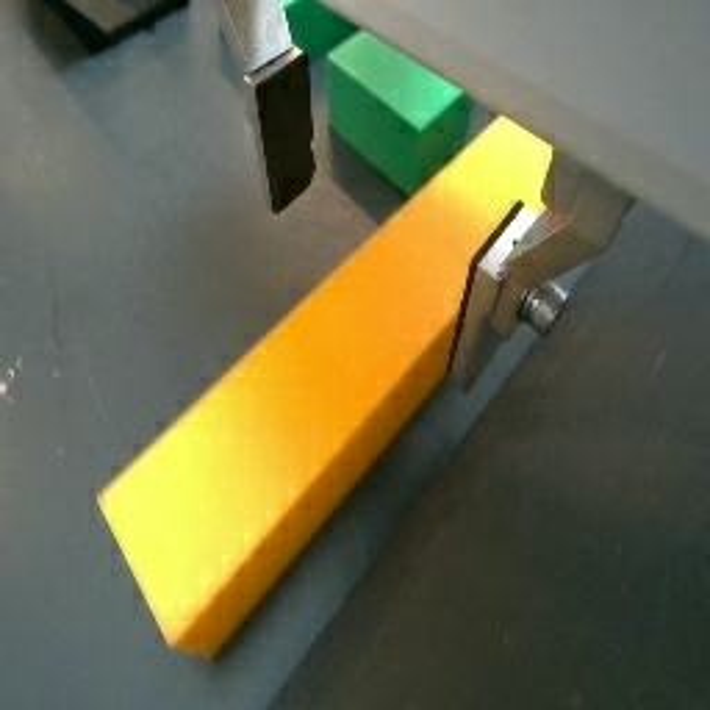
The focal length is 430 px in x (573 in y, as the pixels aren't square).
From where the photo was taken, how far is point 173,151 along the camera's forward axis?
0.227 meters

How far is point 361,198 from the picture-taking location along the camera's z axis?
0.215 m

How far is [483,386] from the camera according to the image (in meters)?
0.173

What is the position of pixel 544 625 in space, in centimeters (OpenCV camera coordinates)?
(4.2, 4.3, 9.1)

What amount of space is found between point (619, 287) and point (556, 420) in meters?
0.060

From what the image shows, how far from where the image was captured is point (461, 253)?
152 millimetres

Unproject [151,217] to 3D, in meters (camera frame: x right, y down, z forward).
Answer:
(-0.095, -0.050, 0.208)

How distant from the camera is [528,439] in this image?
133mm

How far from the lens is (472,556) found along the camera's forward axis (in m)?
0.115

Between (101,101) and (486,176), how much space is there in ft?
0.710

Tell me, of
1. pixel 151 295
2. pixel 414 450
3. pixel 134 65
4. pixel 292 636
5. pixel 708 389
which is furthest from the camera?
pixel 134 65

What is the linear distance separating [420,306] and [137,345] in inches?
4.62

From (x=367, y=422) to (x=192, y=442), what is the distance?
0.050 m

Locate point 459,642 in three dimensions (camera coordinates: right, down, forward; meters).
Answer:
(0.026, 0.050, 0.100)

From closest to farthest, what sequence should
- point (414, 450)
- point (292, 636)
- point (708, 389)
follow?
point (708, 389) → point (292, 636) → point (414, 450)

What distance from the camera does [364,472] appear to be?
0.157m

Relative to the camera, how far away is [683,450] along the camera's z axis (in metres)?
0.101

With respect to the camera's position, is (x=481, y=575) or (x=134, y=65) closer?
(x=481, y=575)

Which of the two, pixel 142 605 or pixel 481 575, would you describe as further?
pixel 142 605

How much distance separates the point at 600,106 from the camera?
53mm

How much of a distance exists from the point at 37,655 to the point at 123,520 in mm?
57

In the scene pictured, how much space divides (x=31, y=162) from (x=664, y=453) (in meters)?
0.284

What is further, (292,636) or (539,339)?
(539,339)
